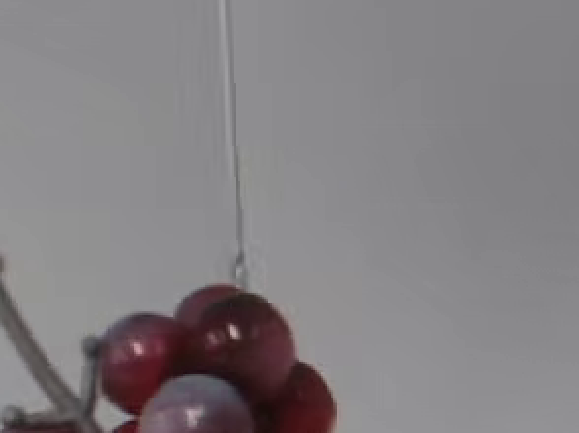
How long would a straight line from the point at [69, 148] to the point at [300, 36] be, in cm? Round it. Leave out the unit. 13
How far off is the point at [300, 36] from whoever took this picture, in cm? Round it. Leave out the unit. 51
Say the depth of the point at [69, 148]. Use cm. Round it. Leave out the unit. 50
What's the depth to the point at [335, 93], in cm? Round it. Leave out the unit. 52
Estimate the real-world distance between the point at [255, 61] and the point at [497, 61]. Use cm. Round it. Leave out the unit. 13
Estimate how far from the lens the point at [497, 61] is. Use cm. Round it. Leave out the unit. 53
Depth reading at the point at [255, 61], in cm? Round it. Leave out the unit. 51
